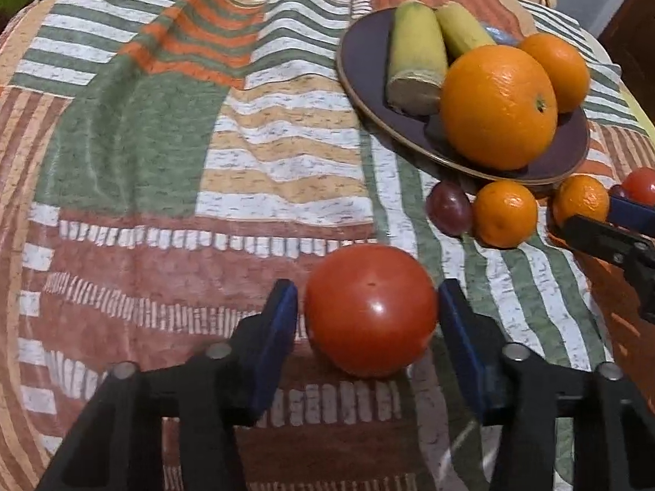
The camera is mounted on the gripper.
Operator: Knock the red tomato seen at (369, 296) into the large orange seen at (497, 95): which way does the large orange seen at (497, 95) go on camera, right or left?
Robot: right
Operator: Does moving the large orange seen at (497, 95) a short way to the right in the image take it farther from the red tomato seen at (369, 296)?
Robot: yes
